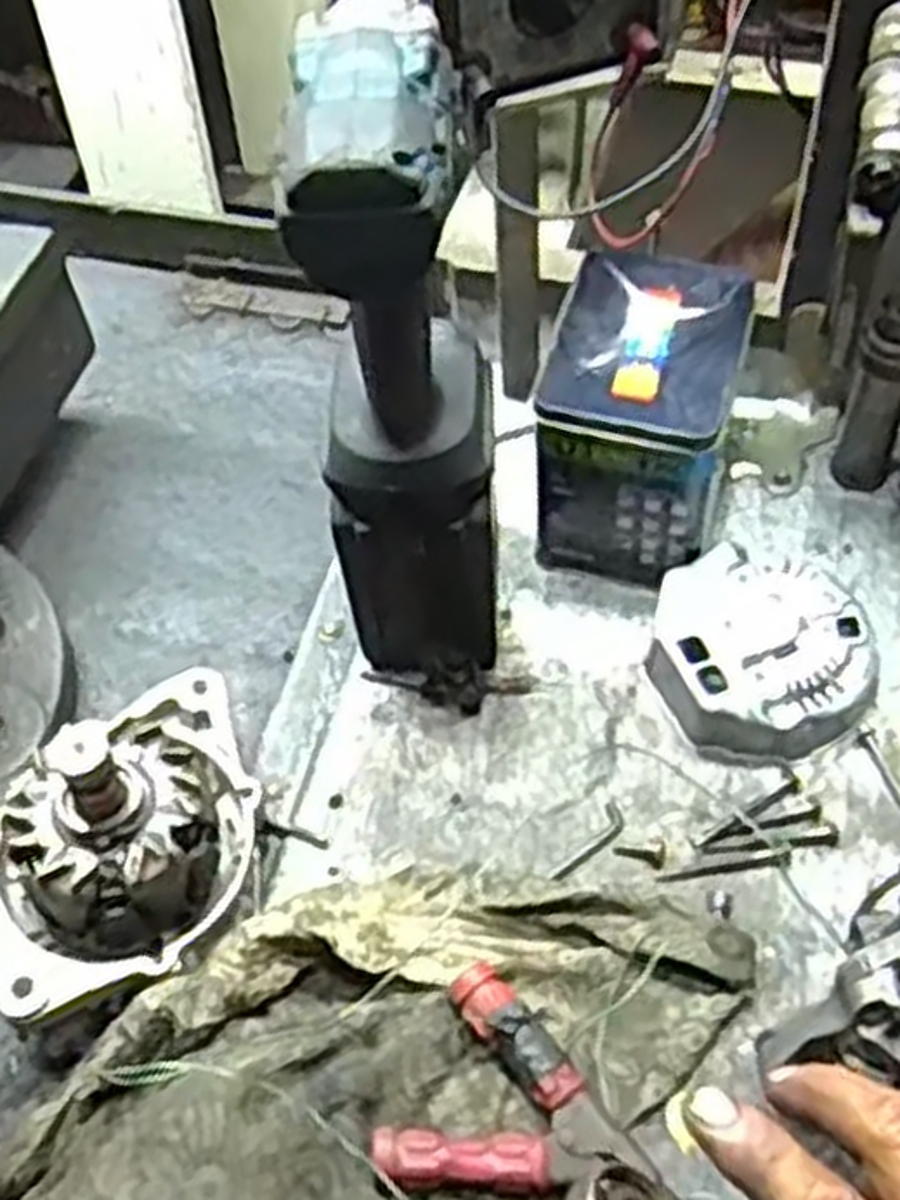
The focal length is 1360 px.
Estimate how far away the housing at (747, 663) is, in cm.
69.7
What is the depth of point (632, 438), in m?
0.686
